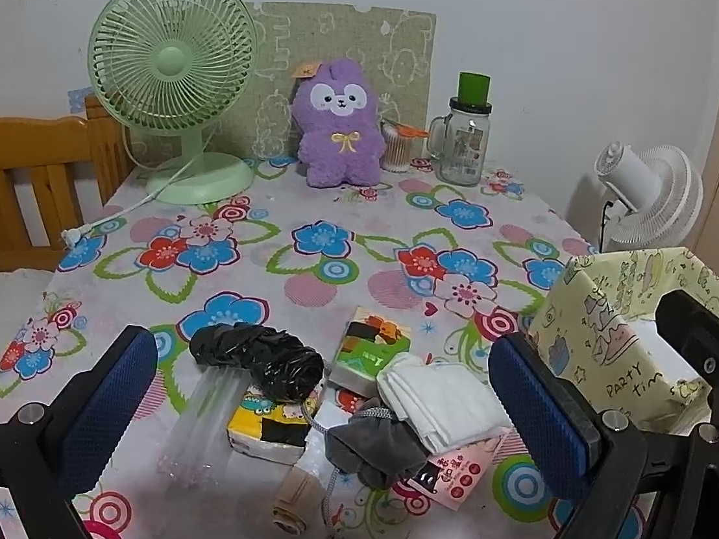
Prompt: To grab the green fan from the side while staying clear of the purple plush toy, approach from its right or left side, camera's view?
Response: left

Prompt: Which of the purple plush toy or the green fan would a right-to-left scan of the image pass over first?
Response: the purple plush toy

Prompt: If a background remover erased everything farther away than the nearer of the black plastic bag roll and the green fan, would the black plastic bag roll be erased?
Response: no

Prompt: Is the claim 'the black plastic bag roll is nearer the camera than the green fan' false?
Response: no

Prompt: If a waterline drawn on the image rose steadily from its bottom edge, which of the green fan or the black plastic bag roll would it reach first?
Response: the black plastic bag roll

